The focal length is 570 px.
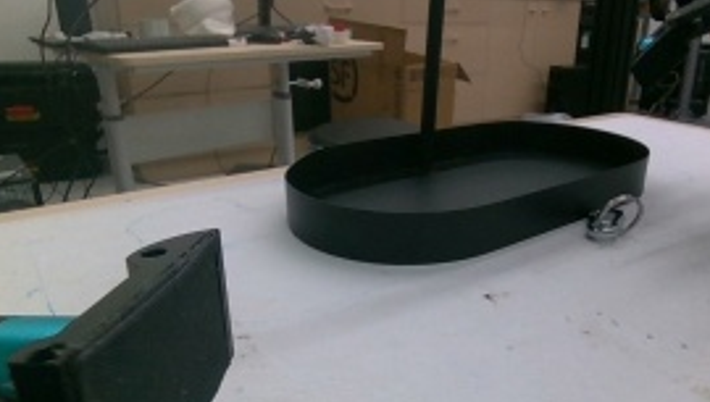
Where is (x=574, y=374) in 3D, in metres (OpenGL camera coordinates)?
(0.089, -0.070, -0.219)

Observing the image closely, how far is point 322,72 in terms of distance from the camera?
236.7cm

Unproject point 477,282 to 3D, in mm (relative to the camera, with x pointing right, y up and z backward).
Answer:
(67, -44, -302)

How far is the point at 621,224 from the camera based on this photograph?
0.369 meters

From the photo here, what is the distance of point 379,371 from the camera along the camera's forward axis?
0.226 m

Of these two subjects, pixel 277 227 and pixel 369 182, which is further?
pixel 369 182

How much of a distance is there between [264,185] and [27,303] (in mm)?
204

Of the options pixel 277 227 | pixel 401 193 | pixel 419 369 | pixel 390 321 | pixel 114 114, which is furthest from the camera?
pixel 114 114

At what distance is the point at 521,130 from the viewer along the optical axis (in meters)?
0.527

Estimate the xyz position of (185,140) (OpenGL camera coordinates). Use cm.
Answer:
(-53.1, 19.0, -191.0)

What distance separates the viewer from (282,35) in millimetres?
1750

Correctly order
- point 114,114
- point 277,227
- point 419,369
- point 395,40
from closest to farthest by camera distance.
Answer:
1. point 419,369
2. point 277,227
3. point 114,114
4. point 395,40

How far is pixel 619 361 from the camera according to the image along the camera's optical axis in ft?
0.742

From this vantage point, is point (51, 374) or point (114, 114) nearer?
point (51, 374)

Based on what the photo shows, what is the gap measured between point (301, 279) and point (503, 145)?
0.290 metres

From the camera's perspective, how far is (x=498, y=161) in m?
0.514

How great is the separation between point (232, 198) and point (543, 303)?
24.8 centimetres

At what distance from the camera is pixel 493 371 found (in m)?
0.223

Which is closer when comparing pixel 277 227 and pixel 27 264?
pixel 27 264

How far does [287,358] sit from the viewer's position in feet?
0.779

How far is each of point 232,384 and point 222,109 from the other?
70.12 inches

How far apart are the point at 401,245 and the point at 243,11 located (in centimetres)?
176.1

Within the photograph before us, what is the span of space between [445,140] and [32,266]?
31.6cm
